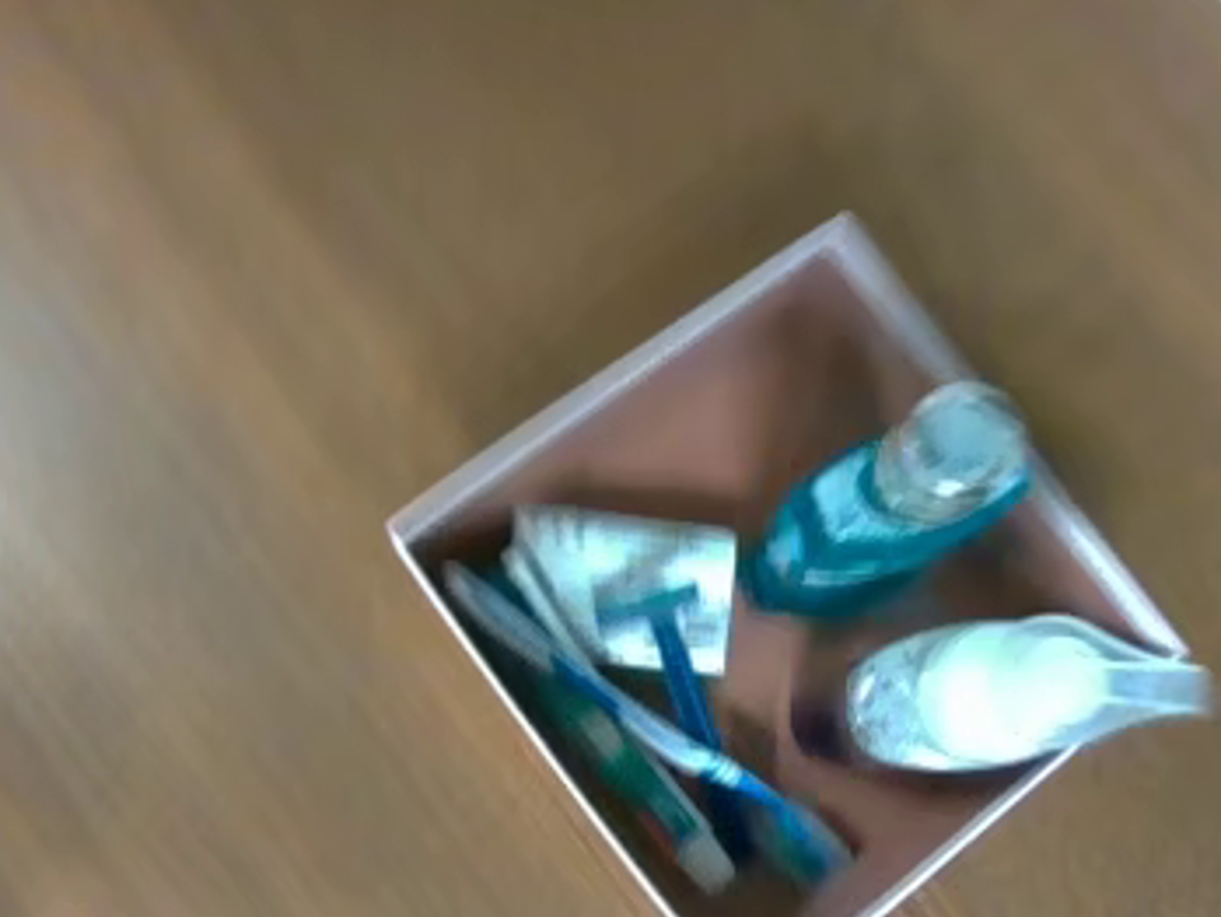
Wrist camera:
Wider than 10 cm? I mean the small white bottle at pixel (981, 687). no
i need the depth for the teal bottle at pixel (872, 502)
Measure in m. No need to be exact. About 0.33 m from the camera.
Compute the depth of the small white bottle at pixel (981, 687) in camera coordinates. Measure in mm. I'd say 339 mm.
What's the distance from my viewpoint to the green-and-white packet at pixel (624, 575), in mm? Somewhere near 434 mm.
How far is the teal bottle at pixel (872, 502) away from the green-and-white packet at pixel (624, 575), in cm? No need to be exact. Roughly 13 cm.
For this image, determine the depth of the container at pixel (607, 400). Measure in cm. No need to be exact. Approximately 39 cm.
